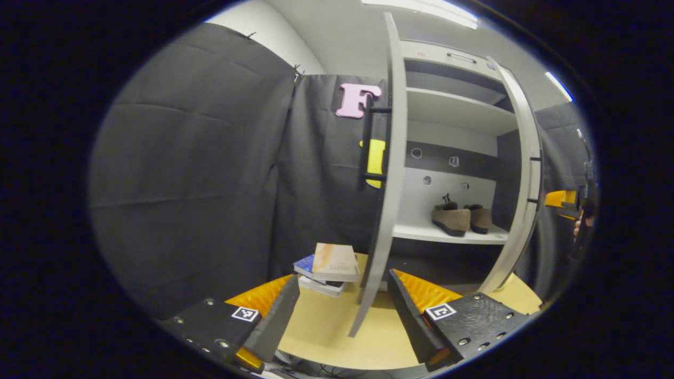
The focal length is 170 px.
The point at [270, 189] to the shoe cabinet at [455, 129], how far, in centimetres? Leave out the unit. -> 116.3
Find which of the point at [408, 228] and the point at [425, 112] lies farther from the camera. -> point at [425, 112]
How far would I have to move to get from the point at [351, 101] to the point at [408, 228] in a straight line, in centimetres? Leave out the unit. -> 104.4
